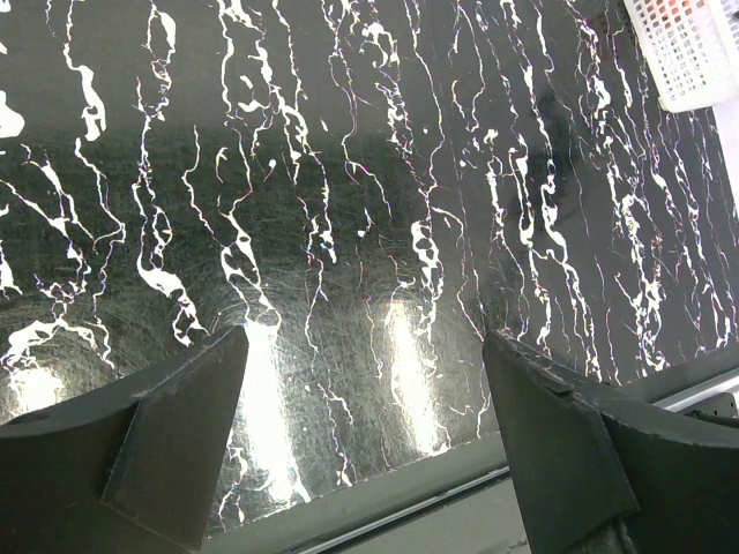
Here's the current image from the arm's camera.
Prompt: Of the spot at pixel (x=353, y=103) and the spot at pixel (x=677, y=367), which has the smaller depth?
Response: The spot at pixel (x=353, y=103) is nearer the lens.

Prompt: The spot at pixel (x=589, y=529) nearer to the lens than the spot at pixel (x=622, y=274)?
Response: yes

Prompt: the spot at pixel (x=217, y=401) vs the spot at pixel (x=325, y=346), which is further away
Response: The spot at pixel (x=325, y=346), it's more distant.

Prompt: is the spot at pixel (x=586, y=246) further away than 30 cm from cam
Response: yes

Prompt: Based on this photo, what's the distance between the spot at pixel (x=622, y=274) and the spot at pixel (x=217, y=401) in cm?
Response: About 52.9 cm, straight-line.

